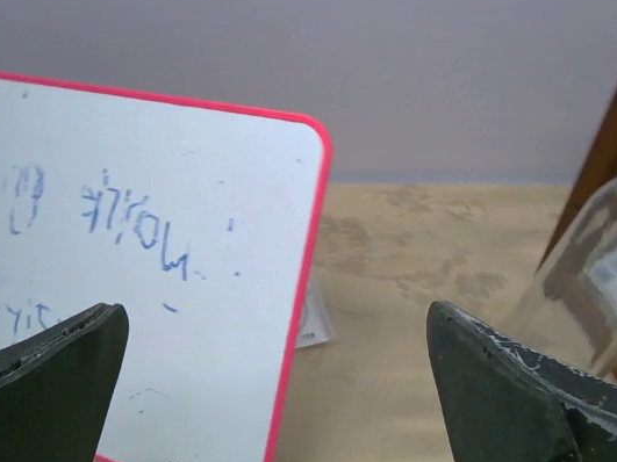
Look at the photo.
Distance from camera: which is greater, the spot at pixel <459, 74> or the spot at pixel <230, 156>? the spot at pixel <459, 74>
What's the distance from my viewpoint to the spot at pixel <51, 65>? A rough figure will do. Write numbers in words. sixty-two centimetres
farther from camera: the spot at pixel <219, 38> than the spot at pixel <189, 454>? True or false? true
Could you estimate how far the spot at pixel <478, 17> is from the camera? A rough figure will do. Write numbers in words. fifty-seven centimetres
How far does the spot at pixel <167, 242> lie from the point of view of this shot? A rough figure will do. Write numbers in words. thirty-eight centimetres
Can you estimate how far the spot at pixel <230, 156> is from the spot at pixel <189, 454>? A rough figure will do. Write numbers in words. twenty-three centimetres
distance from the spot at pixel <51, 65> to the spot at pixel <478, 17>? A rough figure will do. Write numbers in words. fifty-two centimetres
